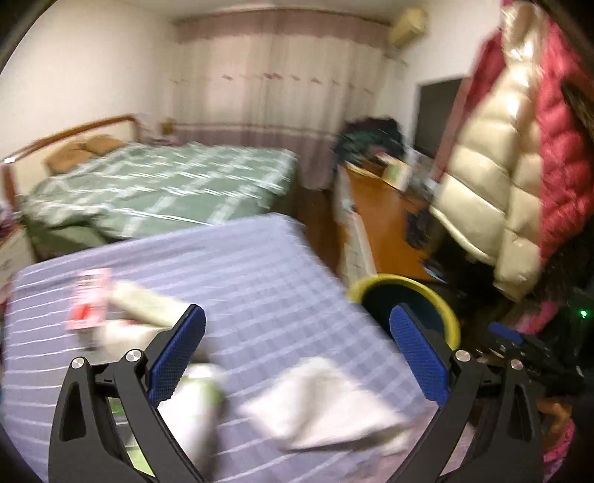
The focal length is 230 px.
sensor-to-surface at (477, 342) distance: 18.8 in.
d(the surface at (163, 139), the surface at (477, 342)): 148.3 in.
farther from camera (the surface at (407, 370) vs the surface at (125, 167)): The surface at (125, 167).
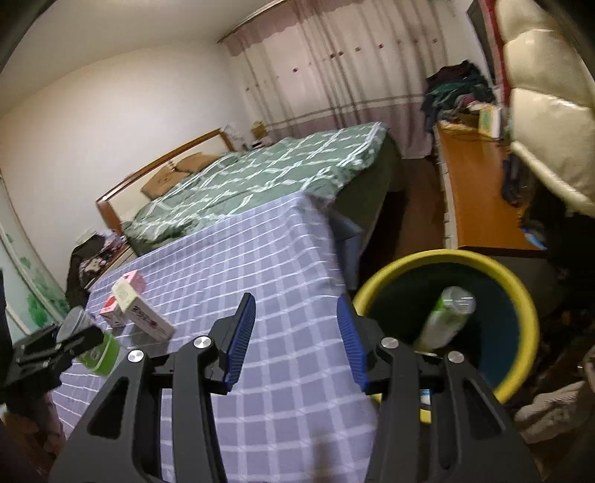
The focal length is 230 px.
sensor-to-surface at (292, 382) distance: 6.5 in.
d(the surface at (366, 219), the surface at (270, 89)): 106.1 in.
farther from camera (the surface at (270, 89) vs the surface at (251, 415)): The surface at (270, 89).
